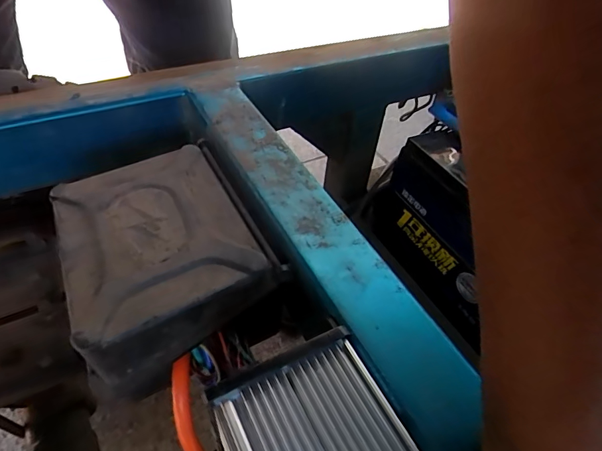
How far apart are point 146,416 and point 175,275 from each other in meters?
0.55

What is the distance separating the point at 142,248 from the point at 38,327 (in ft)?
0.80

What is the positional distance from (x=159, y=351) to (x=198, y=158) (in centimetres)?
15.3

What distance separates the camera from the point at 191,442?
25.7 cm

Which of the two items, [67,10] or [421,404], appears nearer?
[421,404]

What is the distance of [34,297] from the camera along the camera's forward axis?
0.42 metres

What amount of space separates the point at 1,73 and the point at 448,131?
0.53 m

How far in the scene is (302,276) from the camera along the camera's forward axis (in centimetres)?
23.9

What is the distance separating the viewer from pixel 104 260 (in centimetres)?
24.9

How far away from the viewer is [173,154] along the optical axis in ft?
1.06

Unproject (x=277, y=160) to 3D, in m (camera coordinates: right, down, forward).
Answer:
(-0.018, -0.050, 0.308)

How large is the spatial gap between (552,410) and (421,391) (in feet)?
0.23

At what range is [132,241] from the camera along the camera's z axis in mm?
258

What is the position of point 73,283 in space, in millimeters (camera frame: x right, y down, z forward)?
(-137, 35, 242)

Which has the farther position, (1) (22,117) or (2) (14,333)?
(2) (14,333)

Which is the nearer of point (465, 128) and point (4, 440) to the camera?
point (465, 128)

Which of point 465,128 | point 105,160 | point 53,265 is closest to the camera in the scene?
point 465,128

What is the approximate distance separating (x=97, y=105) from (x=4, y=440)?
617 millimetres

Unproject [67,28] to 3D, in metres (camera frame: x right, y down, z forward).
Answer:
(-0.337, -0.283, 0.579)

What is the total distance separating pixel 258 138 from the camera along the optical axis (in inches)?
12.86

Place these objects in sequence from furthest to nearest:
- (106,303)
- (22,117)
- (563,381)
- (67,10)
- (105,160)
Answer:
(67,10) > (105,160) > (22,117) > (106,303) > (563,381)

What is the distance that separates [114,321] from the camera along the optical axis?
221mm

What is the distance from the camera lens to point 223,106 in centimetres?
36.0
